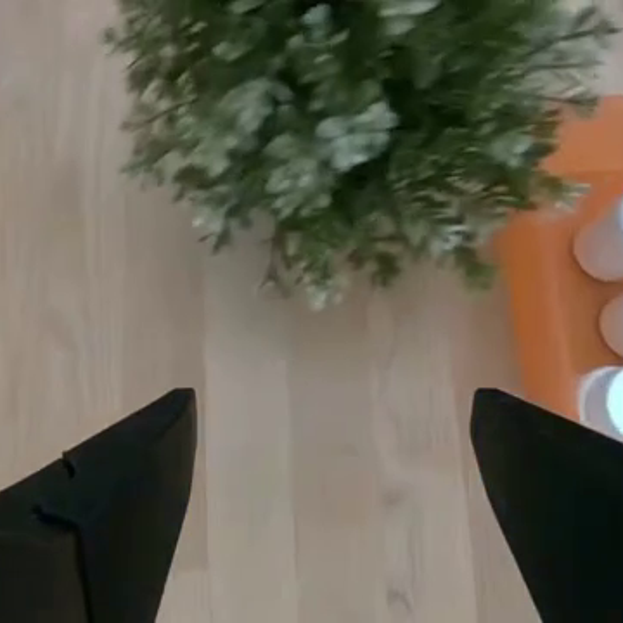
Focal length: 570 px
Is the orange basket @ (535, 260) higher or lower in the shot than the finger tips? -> higher
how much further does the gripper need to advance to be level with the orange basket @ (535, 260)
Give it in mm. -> 199 millimetres
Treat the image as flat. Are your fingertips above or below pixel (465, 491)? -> above
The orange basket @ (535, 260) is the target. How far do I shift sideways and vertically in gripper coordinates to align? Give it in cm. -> 12.8 centimetres to the right; 2.3 centimetres down
